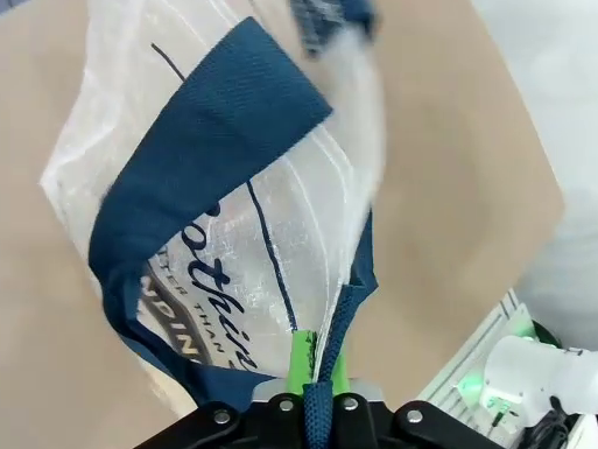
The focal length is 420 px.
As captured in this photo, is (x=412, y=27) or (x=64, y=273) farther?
(x=412, y=27)

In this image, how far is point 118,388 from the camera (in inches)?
13.63

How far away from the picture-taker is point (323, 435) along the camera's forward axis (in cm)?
9.3

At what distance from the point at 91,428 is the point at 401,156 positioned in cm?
45.6

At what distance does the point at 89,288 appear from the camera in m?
0.35

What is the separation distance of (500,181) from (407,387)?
0.33 meters

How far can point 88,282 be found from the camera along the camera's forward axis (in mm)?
347

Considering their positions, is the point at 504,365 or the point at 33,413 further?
the point at 504,365

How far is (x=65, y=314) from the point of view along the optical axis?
1.099 ft

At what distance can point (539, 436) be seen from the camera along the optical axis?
0.75 m

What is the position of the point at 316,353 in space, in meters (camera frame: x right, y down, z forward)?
(0.005, 0.038, 0.119)

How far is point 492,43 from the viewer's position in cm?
61.4

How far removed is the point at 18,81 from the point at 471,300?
0.60 metres

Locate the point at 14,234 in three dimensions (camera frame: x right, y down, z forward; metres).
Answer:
(-0.258, 0.006, 0.321)

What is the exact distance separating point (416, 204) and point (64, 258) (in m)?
0.40

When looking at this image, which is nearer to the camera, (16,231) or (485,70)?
(16,231)

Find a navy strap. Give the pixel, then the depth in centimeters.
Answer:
(317, 407), 9.9 centimeters

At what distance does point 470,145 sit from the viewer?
1.831 feet
